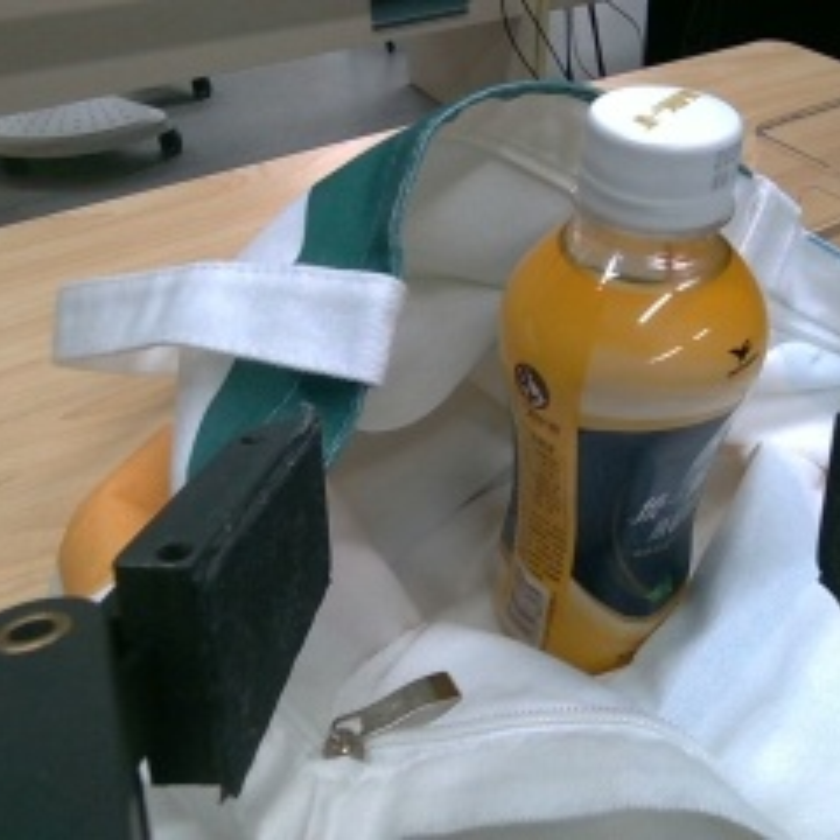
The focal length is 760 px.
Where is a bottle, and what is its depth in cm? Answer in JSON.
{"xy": [635, 334], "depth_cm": 14.8}
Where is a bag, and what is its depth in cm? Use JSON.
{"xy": [750, 736], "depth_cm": 19.3}
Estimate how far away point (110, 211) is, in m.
0.437
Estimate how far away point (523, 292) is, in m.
0.162
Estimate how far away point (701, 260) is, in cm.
14.9
